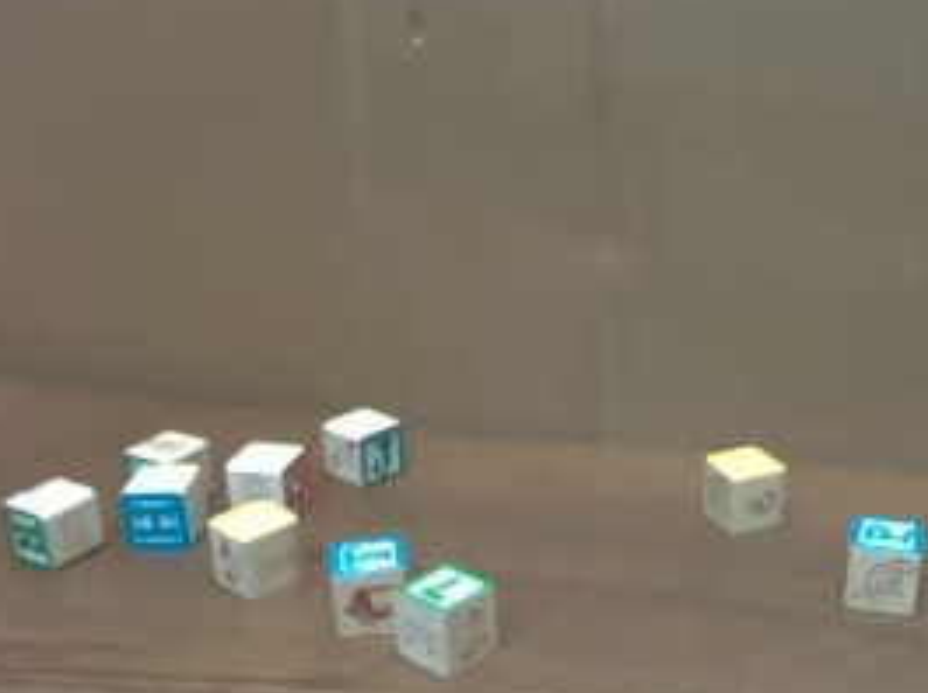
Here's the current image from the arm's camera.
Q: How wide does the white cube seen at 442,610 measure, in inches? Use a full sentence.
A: For the white cube seen at 442,610, the width is 1.5 in.
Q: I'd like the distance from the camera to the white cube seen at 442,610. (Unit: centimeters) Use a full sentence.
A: The white cube seen at 442,610 sits 43.5 cm from the camera.
